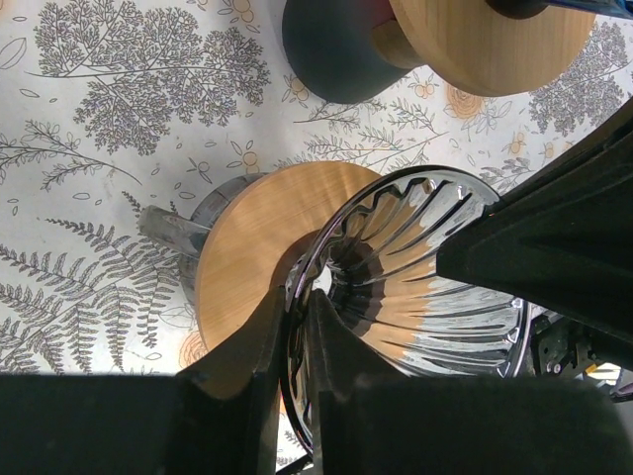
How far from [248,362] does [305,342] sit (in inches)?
1.63

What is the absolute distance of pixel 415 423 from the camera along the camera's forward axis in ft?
0.103

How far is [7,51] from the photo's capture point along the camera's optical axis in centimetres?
21.5

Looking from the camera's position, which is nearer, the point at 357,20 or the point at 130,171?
the point at 357,20

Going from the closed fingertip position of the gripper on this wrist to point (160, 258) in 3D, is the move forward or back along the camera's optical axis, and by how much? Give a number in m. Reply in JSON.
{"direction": "forward", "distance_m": 0.115}

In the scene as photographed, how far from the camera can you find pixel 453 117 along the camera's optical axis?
0.354 m

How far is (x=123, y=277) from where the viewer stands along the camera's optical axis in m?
0.255

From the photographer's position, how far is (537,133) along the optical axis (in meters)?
0.403

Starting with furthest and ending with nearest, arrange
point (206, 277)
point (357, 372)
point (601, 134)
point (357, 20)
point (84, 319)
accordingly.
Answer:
point (84, 319) → point (357, 20) → point (206, 277) → point (601, 134) → point (357, 372)

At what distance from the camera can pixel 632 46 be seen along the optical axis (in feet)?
1.475

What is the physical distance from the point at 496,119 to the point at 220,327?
1.034 ft

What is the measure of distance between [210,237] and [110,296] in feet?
0.398

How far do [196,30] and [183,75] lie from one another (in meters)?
0.029

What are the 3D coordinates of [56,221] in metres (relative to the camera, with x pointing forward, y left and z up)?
(0.235, 0.147, 0.009)

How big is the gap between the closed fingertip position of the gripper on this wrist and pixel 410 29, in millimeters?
109

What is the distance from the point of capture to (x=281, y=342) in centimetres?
11.4

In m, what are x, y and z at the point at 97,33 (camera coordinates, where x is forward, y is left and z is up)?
(0.233, 0.122, 0.114)

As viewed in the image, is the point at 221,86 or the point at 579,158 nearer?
the point at 579,158

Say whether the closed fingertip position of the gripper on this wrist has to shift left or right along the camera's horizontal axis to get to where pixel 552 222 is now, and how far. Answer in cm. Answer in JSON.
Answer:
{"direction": "right", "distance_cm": 8.3}

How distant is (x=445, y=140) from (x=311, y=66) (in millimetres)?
140

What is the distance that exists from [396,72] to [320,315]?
7.19 inches

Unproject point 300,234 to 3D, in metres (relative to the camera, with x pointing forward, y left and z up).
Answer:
(0.186, 0.007, 0.001)

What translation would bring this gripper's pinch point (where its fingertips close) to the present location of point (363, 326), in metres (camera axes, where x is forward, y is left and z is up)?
(0.055, -0.029, -0.022)

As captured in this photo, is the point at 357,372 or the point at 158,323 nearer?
the point at 357,372

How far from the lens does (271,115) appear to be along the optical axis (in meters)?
0.284

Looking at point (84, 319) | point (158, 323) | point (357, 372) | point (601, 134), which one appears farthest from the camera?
point (158, 323)

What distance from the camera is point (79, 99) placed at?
23.3 cm
